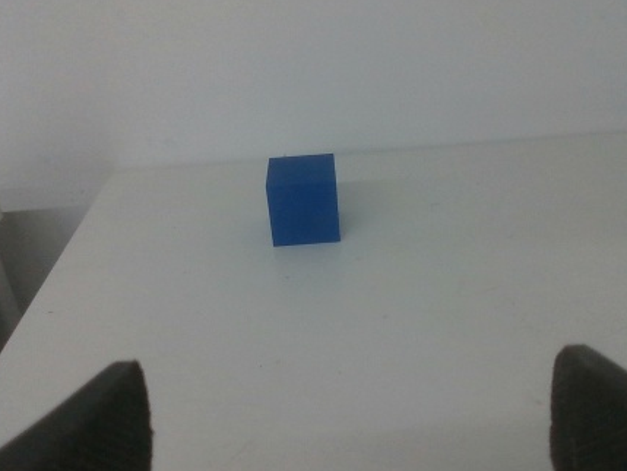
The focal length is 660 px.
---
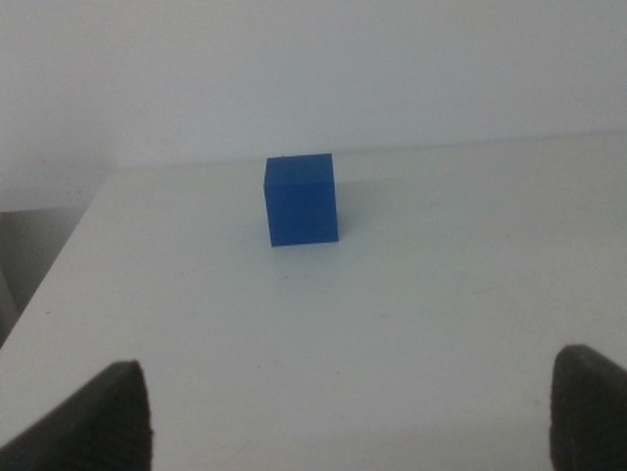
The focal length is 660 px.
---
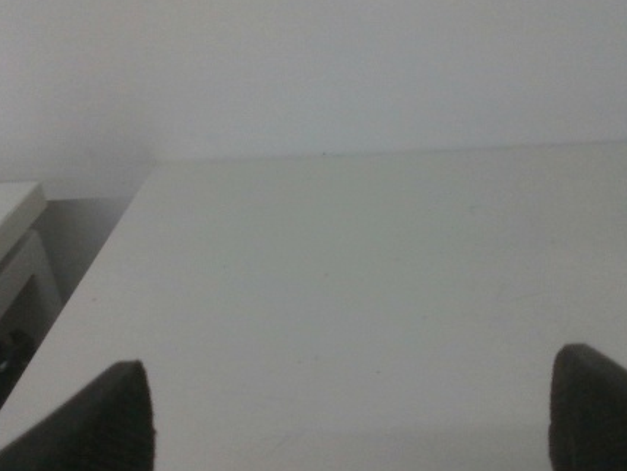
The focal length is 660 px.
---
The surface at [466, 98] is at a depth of 605mm.
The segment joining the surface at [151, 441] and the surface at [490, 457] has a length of 230mm.
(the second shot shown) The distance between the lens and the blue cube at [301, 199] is 472mm.
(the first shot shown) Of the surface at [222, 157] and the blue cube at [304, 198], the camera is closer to the blue cube at [304, 198].
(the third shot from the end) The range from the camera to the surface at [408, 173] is 591mm.
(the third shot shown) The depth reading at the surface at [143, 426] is 116mm.
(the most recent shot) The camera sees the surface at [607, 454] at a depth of 96mm.
